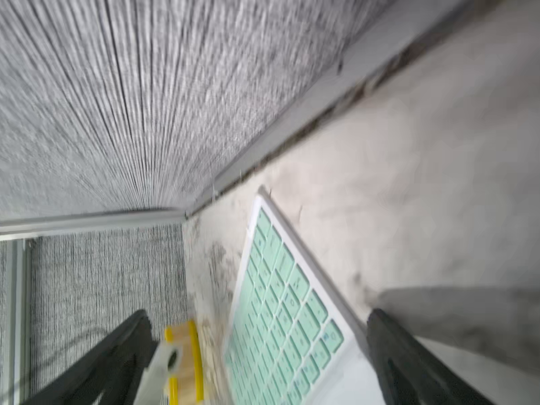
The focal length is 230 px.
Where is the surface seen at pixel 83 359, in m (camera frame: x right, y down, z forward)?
(-0.057, 0.045, 0.068)

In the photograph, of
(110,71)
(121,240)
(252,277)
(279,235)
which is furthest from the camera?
(121,240)

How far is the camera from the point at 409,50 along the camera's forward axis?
0.084 meters

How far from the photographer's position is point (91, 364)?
0.066 meters

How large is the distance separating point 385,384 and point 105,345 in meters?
0.100

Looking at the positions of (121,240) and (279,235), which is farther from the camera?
(121,240)

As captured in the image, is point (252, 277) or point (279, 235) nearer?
point (279, 235)

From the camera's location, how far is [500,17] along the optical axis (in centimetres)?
6.4

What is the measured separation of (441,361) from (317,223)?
70 millimetres

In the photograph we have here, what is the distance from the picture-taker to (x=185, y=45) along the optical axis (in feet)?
0.313

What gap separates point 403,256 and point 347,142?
5.1 cm

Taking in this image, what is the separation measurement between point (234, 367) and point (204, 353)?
0.754ft

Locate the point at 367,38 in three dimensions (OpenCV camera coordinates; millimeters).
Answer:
(42, -67, 98)

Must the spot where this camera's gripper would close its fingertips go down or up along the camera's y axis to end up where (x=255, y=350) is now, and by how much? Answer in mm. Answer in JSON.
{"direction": "down", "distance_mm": 78}

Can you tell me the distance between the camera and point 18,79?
103 millimetres

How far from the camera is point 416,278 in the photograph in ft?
0.265

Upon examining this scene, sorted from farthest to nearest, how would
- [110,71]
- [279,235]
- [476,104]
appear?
[279,235], [110,71], [476,104]

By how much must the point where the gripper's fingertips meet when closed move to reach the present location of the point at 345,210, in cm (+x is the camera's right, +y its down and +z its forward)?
(3.8, -4.6, 1.2)

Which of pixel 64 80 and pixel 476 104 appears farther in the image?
pixel 64 80

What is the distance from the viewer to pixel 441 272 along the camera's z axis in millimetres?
74

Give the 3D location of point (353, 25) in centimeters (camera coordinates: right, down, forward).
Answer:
(3.5, -7.0, 9.6)

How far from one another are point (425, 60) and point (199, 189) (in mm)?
300

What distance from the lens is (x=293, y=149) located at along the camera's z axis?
0.485ft

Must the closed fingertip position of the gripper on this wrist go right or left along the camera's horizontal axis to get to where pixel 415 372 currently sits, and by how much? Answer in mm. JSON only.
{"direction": "right", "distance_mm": 47}

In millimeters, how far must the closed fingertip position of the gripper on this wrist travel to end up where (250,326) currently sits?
138

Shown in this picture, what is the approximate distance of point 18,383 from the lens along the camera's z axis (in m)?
0.525
